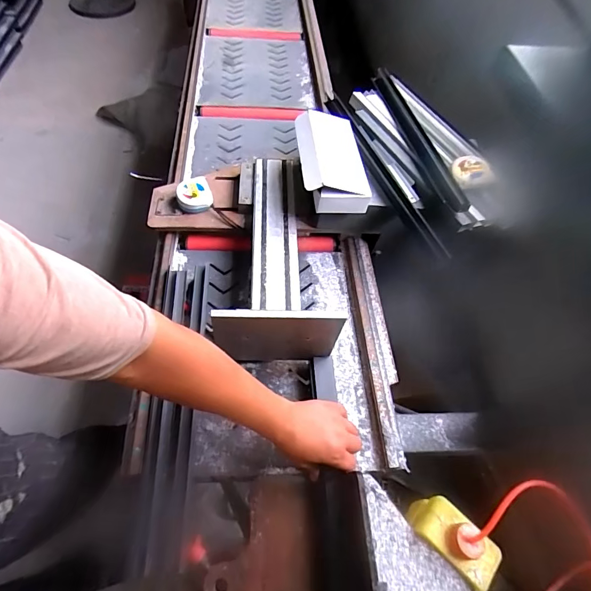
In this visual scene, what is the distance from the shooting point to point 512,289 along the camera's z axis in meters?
0.746

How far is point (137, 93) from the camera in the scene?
1.998m

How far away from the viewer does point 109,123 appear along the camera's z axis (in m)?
1.987

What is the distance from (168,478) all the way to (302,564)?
0.208 metres

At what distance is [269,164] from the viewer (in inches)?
30.60

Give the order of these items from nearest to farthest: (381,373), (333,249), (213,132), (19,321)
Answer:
(19,321) → (381,373) → (333,249) → (213,132)

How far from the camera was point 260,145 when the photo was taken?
0.946 meters

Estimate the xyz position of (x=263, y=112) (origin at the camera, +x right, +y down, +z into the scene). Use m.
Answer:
(-0.089, -0.502, 1.031)

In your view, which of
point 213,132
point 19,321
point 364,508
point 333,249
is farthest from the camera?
point 213,132

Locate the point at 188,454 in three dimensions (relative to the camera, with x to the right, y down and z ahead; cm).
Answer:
(-15.6, 22.9, 56.6)

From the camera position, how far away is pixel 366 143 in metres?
0.790

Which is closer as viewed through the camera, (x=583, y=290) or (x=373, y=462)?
(x=373, y=462)

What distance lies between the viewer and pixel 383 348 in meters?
0.697

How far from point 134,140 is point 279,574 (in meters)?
1.903

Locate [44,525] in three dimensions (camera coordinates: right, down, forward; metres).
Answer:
(-0.366, 0.334, 0.565)

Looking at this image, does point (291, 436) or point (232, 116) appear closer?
point (291, 436)

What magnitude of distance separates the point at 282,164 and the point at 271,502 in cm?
60.3

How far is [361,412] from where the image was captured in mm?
626

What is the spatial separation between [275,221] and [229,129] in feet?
1.380

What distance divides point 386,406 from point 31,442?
21.76 inches

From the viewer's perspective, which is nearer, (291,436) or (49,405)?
(291,436)

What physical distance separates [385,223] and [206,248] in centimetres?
35.5

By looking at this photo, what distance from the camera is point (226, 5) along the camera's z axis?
154.0 centimetres
